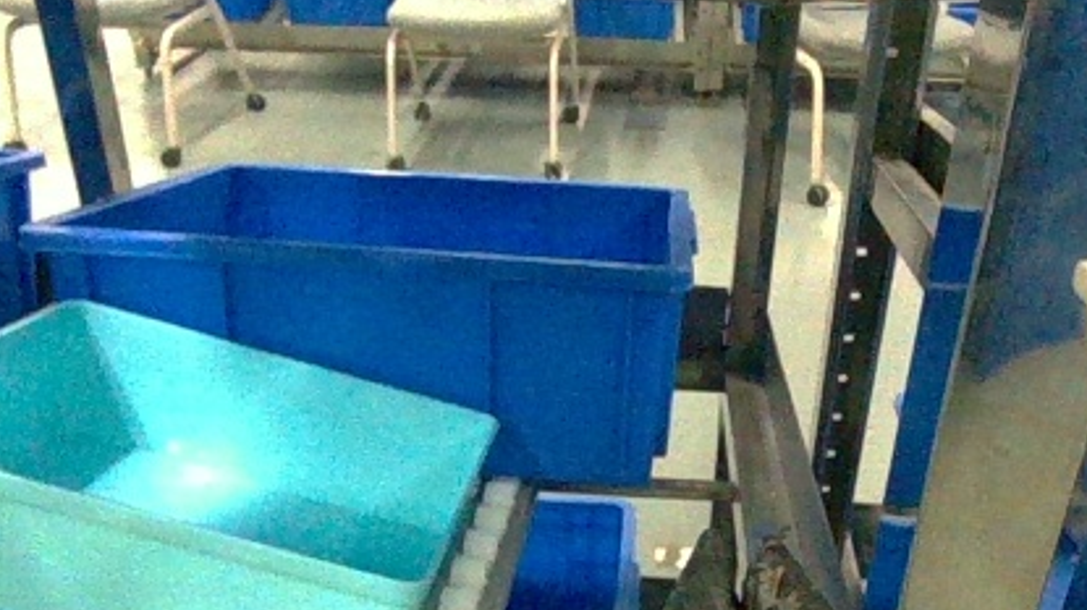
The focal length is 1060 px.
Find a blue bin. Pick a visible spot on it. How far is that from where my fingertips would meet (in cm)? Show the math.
Where the fingertips would meet: at (738, 563), depth ≈ 10.1 cm
Blue bin: at (514, 299), depth ≈ 75.0 cm
Ahead = object depth - fingertip depth = 75.0 - 10.1 = 64.9 cm
Right of the fingertips ≈ -10.1 cm
Down from the fingertips ≈ -4.1 cm
Total distance = sqrt(ahead^2 + right^2 + down^2) = sqrt(64.9^2 + (-10.1)^2 + (-4.1)^2) = 65.8 cm
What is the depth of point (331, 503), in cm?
77.4
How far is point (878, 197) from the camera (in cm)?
92.3
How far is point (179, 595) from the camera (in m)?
0.539
